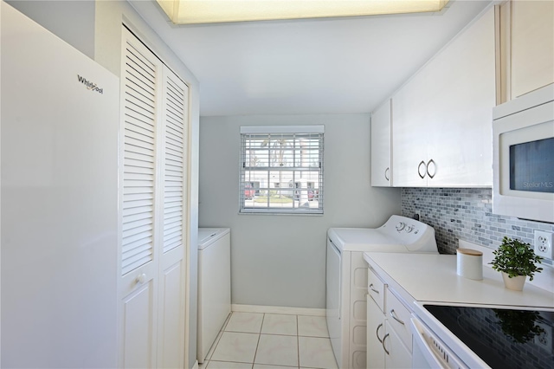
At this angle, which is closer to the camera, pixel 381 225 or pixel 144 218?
pixel 144 218

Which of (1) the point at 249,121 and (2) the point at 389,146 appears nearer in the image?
(2) the point at 389,146

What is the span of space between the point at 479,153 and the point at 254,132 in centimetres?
207

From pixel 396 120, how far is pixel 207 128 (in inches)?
78.0

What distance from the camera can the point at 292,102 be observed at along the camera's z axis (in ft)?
7.49

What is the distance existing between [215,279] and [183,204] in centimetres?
93

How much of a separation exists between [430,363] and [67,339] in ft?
3.62

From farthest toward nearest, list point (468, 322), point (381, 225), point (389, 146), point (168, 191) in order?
point (381, 225), point (389, 146), point (168, 191), point (468, 322)

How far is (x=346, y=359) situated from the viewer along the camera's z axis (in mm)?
1782

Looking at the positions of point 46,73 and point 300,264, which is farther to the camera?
point 300,264

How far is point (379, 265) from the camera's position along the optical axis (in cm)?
140

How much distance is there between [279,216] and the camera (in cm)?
267

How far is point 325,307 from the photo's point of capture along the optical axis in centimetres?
261

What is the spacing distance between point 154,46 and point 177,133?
0.51m

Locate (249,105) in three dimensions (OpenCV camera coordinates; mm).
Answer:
(-275, -800, 2383)

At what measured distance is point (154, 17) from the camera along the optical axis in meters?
1.16

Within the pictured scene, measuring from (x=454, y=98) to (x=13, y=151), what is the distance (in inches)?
66.6

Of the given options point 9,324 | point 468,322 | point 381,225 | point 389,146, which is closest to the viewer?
point 9,324

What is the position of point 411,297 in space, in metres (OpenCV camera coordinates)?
(0.58, 0.48, 1.01)

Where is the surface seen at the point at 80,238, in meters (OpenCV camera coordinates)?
(-0.56, 0.15, 0.67)

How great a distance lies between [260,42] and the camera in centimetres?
132

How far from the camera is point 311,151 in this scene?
8.87ft

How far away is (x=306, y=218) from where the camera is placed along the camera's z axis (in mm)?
2637
